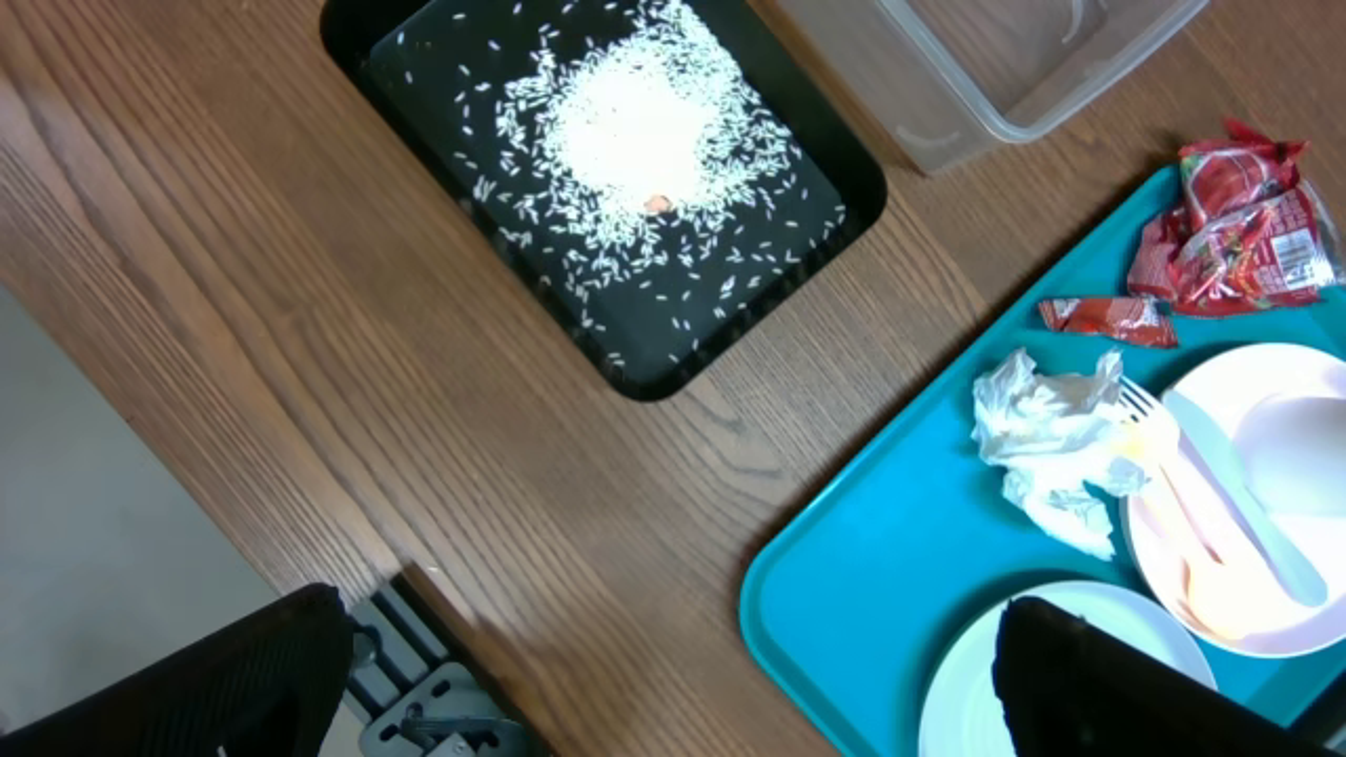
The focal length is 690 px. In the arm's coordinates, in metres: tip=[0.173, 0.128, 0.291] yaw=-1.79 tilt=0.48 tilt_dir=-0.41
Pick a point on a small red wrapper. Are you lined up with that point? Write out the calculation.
Small red wrapper: pixel (1124, 318)
Spot straight below the gripper: (622, 446)
Gap right in the image ≈ 0.288 m
Gap up in the image ≈ 0.076 m
Image right, in the arm's axes = (cos(yaw), sin(yaw)) = (cos(-1.79), sin(-1.79)) = (-0.217, -0.976)
Image up, in the arm's axes = (-sin(yaw), cos(yaw)) = (0.976, -0.217)
Move = gap right × image right + gap up × image up = 0.288 × (-0.217, -0.976) + 0.076 × (0.976, -0.217) = (0.012, -0.298) m
Goal = tip + move = (0.173, 0.128) + (0.012, -0.298) = (0.185, -0.170) m
Distance to move = √(0.012² + (-0.298)²) = 0.298 m
Lined up (within 0.02 m)? 0.298 ≥ 0.02, so no
